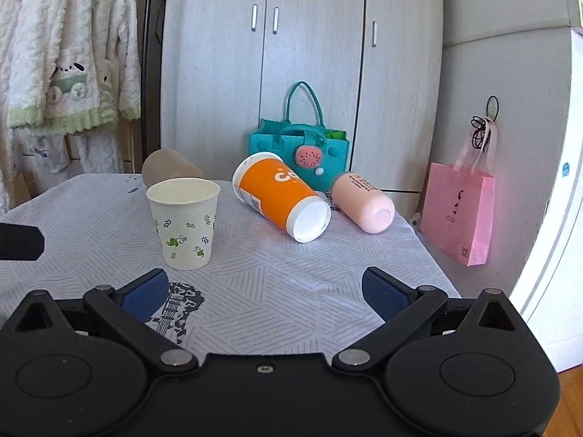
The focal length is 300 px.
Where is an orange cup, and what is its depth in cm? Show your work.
Position in the image: (265, 184)
Endpoints: (264, 216), (300, 178)
Span in the image = sqrt((300 - 264)**2 + (216 - 178)**2) = 52 px
Physical span ~ 6.8 cm
Distance = focal length * physical span / span in the image = 300 * 6.8 / 52 = 39.2 cm
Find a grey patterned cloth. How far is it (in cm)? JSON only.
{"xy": [268, 293], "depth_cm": 27.8}
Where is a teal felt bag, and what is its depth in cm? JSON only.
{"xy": [315, 151], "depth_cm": 84.6}
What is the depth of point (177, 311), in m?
0.243
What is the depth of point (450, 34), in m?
0.895
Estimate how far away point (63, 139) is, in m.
1.105
